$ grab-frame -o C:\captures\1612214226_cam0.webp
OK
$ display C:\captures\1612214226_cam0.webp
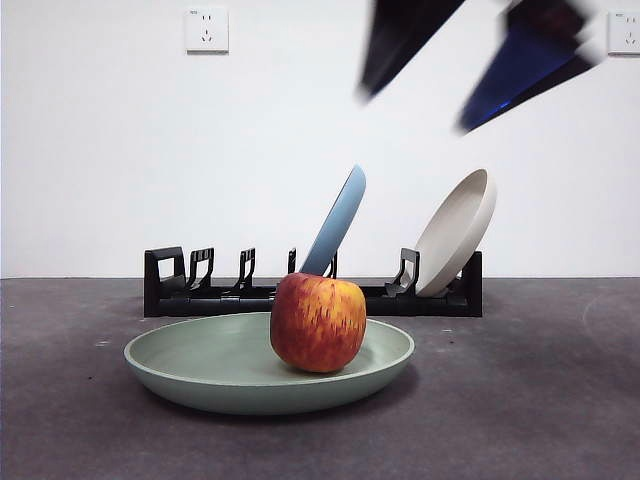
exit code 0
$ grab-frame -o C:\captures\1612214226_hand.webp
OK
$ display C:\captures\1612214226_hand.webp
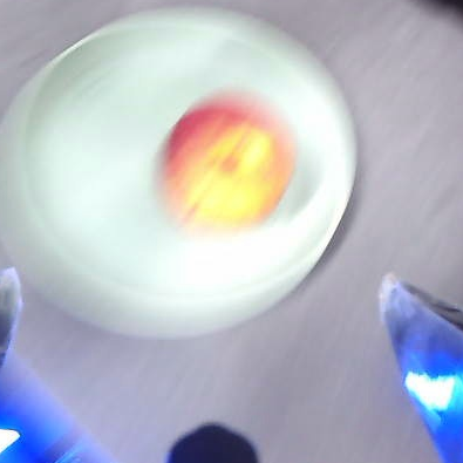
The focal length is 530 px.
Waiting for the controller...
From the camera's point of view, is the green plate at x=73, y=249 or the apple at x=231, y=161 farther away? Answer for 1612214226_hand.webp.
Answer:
the green plate
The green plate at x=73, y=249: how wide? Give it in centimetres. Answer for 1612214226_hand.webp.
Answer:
23.1 cm
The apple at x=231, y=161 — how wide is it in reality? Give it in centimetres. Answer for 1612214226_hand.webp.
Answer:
6.4 cm
